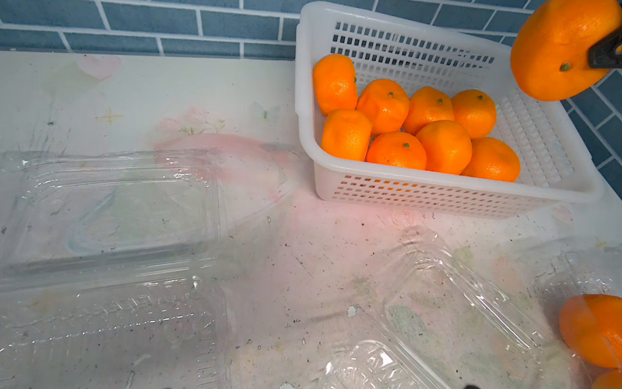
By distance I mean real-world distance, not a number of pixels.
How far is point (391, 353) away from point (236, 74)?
41.8 cm

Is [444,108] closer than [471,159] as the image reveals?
No

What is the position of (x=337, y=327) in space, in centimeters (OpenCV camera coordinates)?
(2.7, 13.0, 28.5)

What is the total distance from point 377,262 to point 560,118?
0.296m

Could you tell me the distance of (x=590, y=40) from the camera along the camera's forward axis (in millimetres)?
221

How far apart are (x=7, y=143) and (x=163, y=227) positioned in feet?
0.645

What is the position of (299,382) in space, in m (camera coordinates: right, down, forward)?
(-0.011, 0.164, 0.253)

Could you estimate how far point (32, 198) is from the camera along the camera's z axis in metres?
0.302

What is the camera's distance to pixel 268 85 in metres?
0.463

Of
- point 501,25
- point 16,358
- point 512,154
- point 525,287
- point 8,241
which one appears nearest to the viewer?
point 16,358

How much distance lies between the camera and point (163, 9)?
43.6 centimetres

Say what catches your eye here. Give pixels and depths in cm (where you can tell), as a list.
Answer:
- open container (94,353): 23.9 cm
- white basket (428,197): 35.6 cm
- tabletop (316,242): 33.3 cm
- clear container (610,273)

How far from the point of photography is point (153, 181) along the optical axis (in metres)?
0.337

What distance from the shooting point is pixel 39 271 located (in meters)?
0.266

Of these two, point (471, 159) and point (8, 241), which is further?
point (471, 159)

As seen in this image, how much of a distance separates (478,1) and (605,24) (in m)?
0.396

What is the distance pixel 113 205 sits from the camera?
12.33 inches

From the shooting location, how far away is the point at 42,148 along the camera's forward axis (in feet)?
1.098
